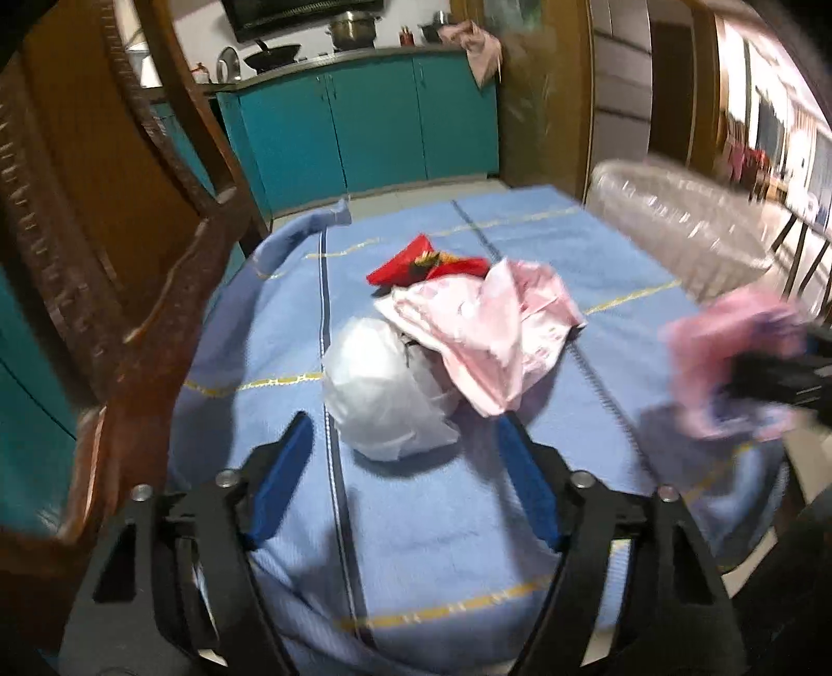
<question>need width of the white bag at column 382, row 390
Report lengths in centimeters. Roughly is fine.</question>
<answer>My estimate is 5cm.</answer>
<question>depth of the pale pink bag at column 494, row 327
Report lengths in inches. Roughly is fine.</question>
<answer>Roughly 5in from the viewpoint.</answer>
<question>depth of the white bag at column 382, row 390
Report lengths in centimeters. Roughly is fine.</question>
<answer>About 13cm from the camera.</answer>
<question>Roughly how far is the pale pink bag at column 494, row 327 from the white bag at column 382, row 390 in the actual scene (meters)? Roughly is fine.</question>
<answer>My estimate is 0.05m.</answer>
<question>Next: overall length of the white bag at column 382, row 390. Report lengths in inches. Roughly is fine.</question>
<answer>I'd put the white bag at column 382, row 390 at 3in.</answer>
